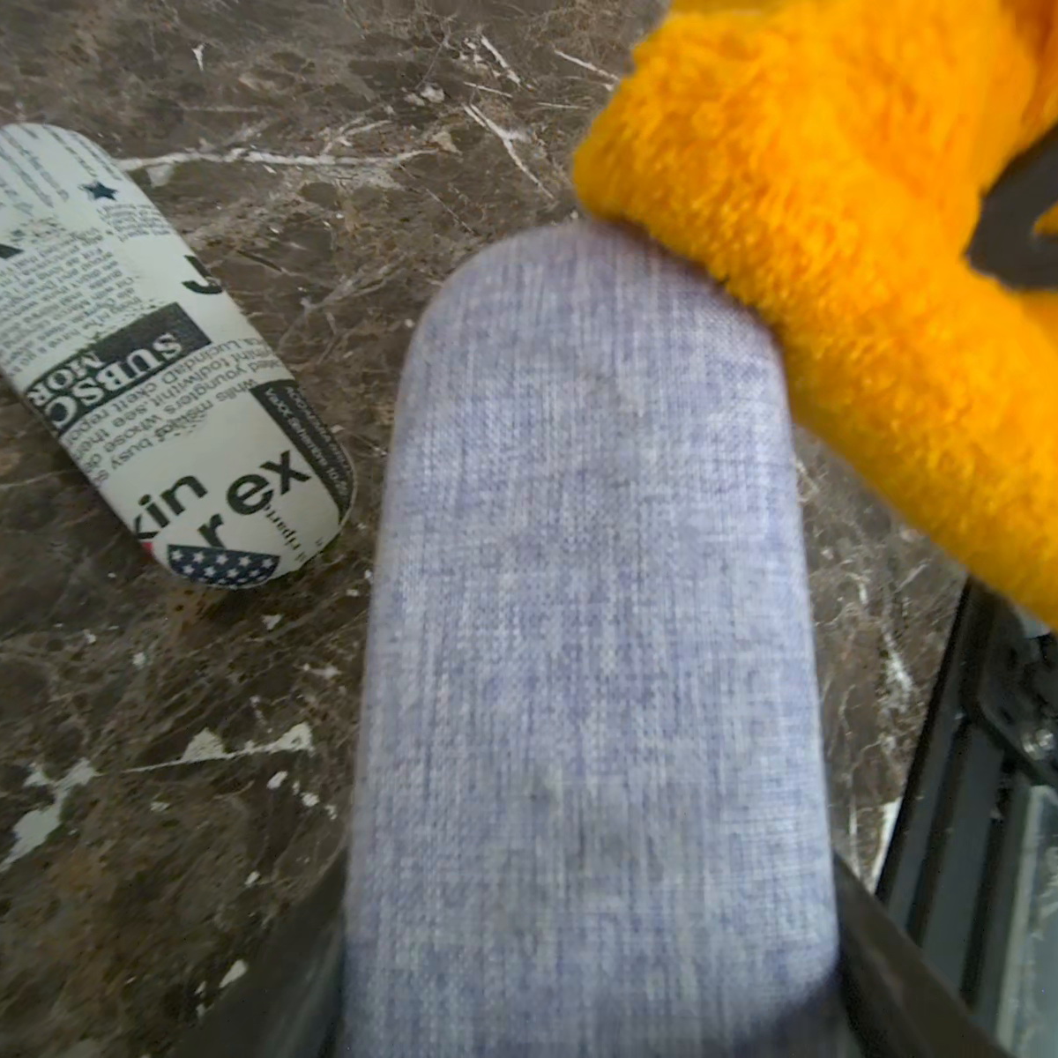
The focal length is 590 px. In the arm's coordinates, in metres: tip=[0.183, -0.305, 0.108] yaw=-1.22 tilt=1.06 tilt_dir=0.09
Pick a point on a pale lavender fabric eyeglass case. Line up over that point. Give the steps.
Pale lavender fabric eyeglass case: at (587, 641)
Where the gripper would land: (585, 862)
Offset right in the picture ≈ -0.016 m
Offset up in the picture ≈ 0.021 m
Picture right, in the arm's axes = (cos(yaw), sin(yaw)) = (cos(-1.22), sin(-1.22)) = (0.344, -0.939)
Picture up, in the arm's axes = (-sin(yaw), cos(yaw)) = (0.939, 0.344)
Move = offset right × picture right + offset up × picture up = -0.016 × (0.344, -0.939) + 0.021 × (0.939, 0.344) = (0.014, 0.022) m
New position = tip + move = (0.183, -0.305) + (0.014, 0.022) = (0.197, -0.283) m
Length of the move = √(0.014² + 0.022²) = 0.026 m
Lined up before the move (within 0.02 m)? 0.026 ≥ 0.02, so no
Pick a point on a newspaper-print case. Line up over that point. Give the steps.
Newspaper-print case: at (112, 348)
Where the gripper would land: (585, 862)
Offset right in the picture ≈ -0.114 m
Offset up in the picture ≈ 0.117 m
Picture right, in the arm's axes = (cos(yaw), sin(yaw)) = (cos(-1.22), sin(-1.22)) = (0.344, -0.939)
Picture up, in the arm's axes = (-sin(yaw), cos(yaw)) = (0.939, 0.344)
Move = offset right × picture right + offset up × picture up = -0.114 × (0.344, -0.939) + 0.117 × (0.939, 0.344) = (0.071, 0.147) m
New position = tip + move = (0.183, -0.305) + (0.071, 0.147) = (0.254, -0.158) m
Length of the move = √(0.071² + 0.147²) = 0.163 m
Lined up before the move (within 0.02 m)? 0.163 ≥ 0.02, so no
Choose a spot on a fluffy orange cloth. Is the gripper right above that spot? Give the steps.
Fluffy orange cloth: at (937, 319)
Where the gripper would land: (585, 862)
Offset right in the picture ≈ 0.026 m
Offset up in the picture ≈ 0.062 m
Picture right, in the arm's axes = (cos(yaw), sin(yaw)) = (cos(-1.22), sin(-1.22)) = (0.344, -0.939)
Picture up, in the arm's axes = (-sin(yaw), cos(yaw)) = (0.939, 0.344)
Move = offset right × picture right + offset up × picture up = 0.026 × (0.344, -0.939) + 0.062 × (0.939, 0.344) = (0.067, -0.003) m
New position = tip + move = (0.183, -0.305) + (0.067, -0.003) = (0.250, -0.308) m
Length of the move = √(0.067² + (-0.003)²) = 0.067 m
Lined up (within 0.02 m)? 0.067 ≥ 0.02, so no
